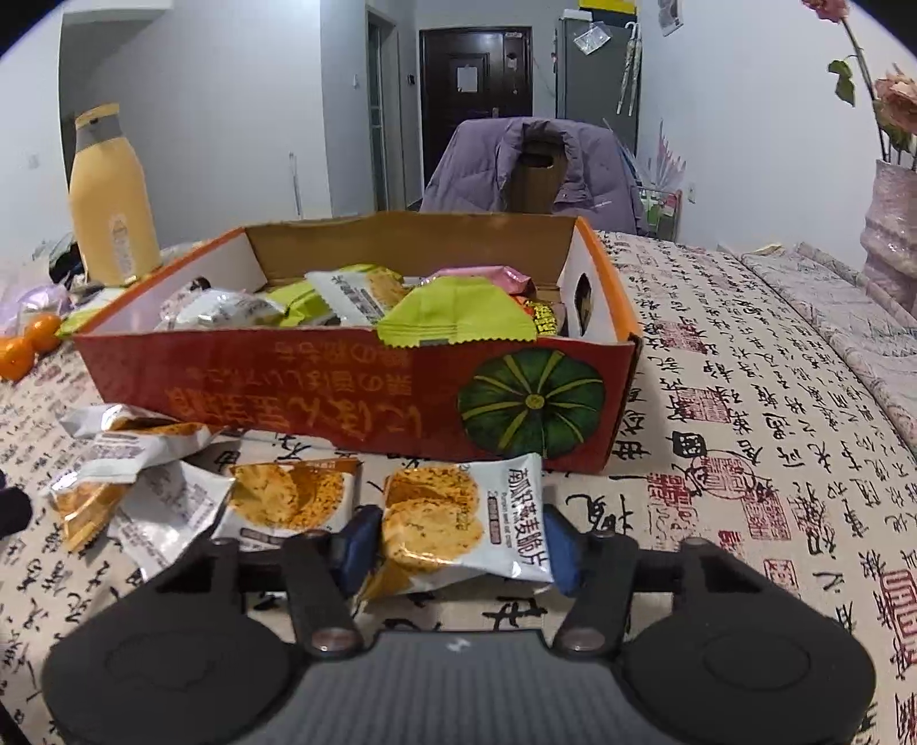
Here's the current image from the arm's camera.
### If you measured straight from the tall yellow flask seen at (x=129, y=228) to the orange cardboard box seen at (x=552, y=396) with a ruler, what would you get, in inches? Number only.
26.7

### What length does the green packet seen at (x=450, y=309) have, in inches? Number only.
2.0

